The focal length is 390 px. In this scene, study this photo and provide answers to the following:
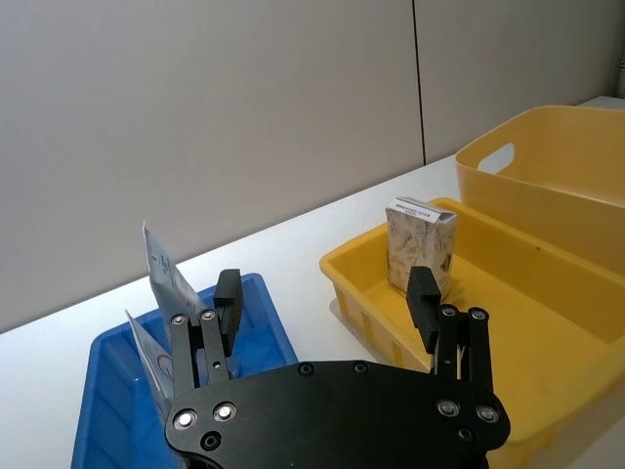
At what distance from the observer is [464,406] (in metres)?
0.112

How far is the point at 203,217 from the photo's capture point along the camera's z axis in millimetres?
523

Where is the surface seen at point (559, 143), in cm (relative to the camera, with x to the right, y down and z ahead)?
(30.7, -11.4, 47.1)

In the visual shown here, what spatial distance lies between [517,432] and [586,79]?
0.745 meters

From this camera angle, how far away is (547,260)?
33.4cm

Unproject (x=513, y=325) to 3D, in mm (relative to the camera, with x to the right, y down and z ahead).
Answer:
(183, 83, 346)

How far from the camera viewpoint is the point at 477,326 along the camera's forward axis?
0.149 metres

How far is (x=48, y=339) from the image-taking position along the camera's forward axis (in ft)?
1.516

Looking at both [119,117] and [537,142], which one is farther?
[537,142]

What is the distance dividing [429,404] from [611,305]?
278 mm

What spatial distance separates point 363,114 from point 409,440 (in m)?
0.506

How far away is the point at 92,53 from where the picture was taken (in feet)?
1.270

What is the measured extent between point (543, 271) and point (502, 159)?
315 millimetres

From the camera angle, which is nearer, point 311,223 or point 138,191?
point 138,191

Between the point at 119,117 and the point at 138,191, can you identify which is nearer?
the point at 119,117

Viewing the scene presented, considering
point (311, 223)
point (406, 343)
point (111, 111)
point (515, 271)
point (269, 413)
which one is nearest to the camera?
point (269, 413)

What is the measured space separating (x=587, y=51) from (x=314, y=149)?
1.776 feet

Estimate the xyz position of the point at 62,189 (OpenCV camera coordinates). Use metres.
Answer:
(-0.283, -0.052, 0.433)

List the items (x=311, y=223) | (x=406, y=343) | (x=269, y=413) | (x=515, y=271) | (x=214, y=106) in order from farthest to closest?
(x=311, y=223)
(x=214, y=106)
(x=515, y=271)
(x=406, y=343)
(x=269, y=413)

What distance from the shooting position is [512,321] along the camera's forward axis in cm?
35.0

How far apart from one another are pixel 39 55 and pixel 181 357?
0.387m

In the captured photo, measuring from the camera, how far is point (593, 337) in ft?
1.056

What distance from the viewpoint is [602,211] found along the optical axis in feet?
0.996
